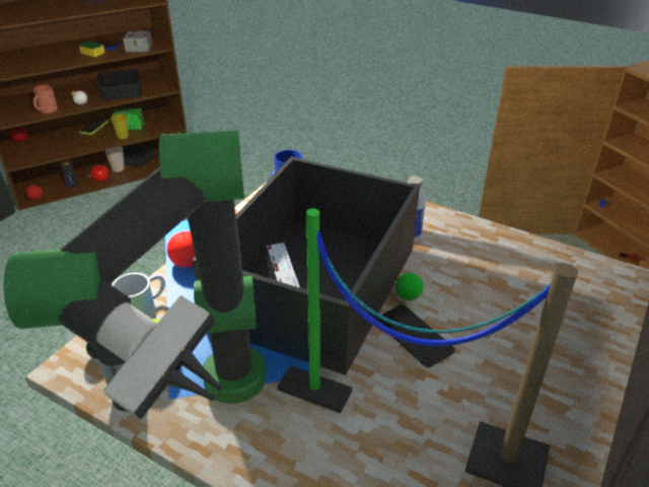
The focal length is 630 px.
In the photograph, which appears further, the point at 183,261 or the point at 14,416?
the point at 14,416

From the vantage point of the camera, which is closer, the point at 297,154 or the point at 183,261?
the point at 183,261

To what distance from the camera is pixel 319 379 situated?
1103mm

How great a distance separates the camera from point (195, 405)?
42.44 inches

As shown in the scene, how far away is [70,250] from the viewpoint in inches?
27.03

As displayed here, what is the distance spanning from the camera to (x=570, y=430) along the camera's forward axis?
103.9 cm

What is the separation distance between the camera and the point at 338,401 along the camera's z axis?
106.7 centimetres

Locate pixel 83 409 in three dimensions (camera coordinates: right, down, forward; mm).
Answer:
(-410, 282, 1071)

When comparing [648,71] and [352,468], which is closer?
[352,468]

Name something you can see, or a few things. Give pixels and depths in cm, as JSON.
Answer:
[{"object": "ball", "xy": [409, 286], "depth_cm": 125.1}, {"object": "phone", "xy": [418, 352], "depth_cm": 116.4}]

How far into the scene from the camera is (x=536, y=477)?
3.133ft

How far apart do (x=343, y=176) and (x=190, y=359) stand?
2.527 ft

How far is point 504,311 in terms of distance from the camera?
1.262 m

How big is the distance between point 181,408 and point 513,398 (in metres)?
0.574

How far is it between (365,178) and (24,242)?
1888 millimetres

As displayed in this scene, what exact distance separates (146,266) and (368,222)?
4.578 ft

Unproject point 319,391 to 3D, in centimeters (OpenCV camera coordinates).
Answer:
(-0.8, 25.4, 108.4)

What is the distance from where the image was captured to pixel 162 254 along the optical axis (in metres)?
2.600
